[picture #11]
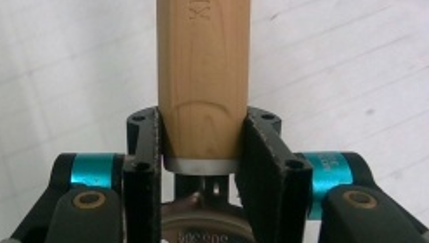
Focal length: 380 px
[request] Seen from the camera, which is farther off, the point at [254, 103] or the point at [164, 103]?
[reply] The point at [254, 103]
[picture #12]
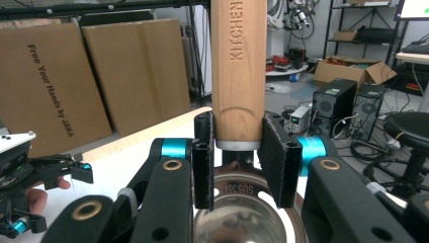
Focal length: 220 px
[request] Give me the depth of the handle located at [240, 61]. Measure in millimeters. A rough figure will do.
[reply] 94 millimetres
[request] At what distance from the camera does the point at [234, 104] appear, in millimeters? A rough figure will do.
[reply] 97 millimetres
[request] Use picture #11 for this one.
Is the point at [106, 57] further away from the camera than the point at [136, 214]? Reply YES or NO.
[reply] YES
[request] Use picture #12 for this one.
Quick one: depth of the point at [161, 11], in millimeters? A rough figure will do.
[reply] 2105 millimetres
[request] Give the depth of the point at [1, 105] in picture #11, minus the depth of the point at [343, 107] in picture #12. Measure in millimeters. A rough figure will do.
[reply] -1396 millimetres
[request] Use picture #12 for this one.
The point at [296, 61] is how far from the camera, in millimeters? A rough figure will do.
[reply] 2976 millimetres
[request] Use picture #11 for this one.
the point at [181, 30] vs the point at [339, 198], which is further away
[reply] The point at [181, 30]
